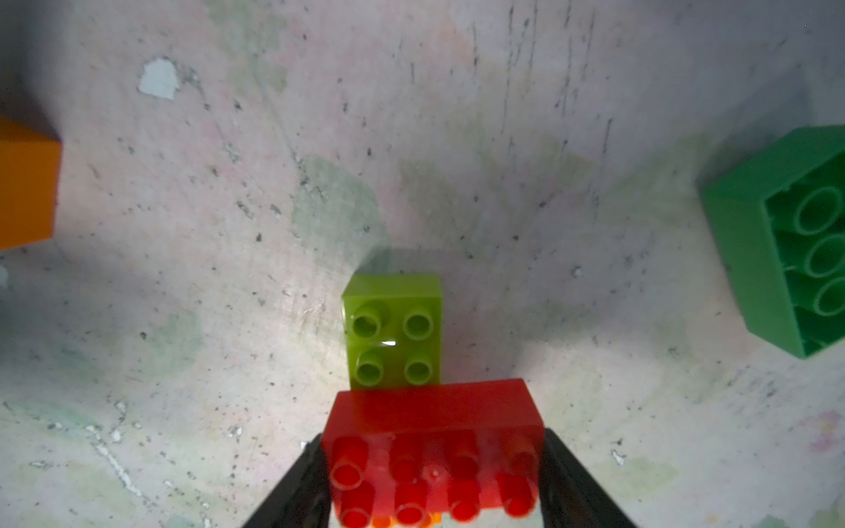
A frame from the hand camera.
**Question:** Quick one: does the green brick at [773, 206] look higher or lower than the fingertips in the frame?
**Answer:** higher

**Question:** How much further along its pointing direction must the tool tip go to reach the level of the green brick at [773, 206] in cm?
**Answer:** 2.1 cm

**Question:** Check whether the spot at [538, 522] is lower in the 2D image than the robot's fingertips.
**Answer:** yes

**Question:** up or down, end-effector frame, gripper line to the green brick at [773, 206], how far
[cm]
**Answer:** up: 6.6 cm

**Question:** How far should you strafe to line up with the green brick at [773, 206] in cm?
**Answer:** right: 9.7 cm

